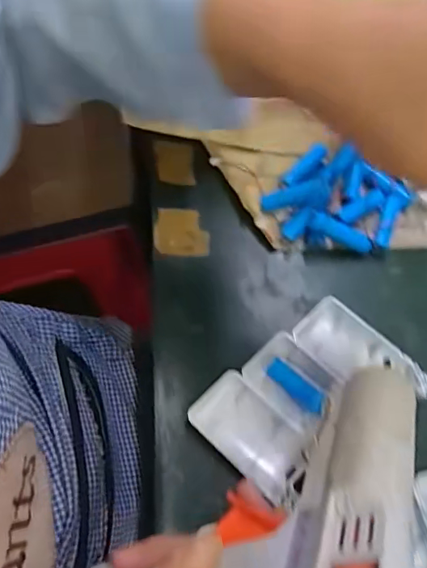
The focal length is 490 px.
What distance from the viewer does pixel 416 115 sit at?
173 mm

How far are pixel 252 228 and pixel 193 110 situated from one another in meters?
0.14

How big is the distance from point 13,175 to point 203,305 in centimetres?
33.0

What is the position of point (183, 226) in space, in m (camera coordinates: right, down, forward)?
(-0.021, -0.043, 0.396)

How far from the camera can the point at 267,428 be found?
1.026 ft

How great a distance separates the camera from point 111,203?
2.167 feet

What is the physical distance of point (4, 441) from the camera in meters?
0.24

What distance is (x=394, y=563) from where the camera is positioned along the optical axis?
16.5 cm

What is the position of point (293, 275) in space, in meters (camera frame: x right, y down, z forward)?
(0.062, -0.006, 0.376)

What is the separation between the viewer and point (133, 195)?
2.182ft

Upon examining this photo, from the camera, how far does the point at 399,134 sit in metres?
0.18

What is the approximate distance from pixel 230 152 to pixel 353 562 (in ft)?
1.02

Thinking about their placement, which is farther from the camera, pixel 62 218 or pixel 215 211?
pixel 62 218

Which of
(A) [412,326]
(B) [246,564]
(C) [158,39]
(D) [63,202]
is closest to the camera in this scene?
(B) [246,564]

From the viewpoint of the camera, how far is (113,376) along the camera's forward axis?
0.45 m

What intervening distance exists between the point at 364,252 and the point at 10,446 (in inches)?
10.71

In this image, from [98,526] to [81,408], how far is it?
0.09 metres

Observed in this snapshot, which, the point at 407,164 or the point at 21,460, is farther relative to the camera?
the point at 21,460

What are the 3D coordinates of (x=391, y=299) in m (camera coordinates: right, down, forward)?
(0.134, 0.012, 0.358)

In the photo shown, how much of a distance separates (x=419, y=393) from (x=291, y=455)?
95 millimetres

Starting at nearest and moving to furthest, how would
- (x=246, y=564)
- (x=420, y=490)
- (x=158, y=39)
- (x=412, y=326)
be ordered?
(x=246, y=564) < (x=158, y=39) < (x=420, y=490) < (x=412, y=326)

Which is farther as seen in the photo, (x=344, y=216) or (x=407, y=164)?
(x=344, y=216)

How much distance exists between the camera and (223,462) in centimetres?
30.9
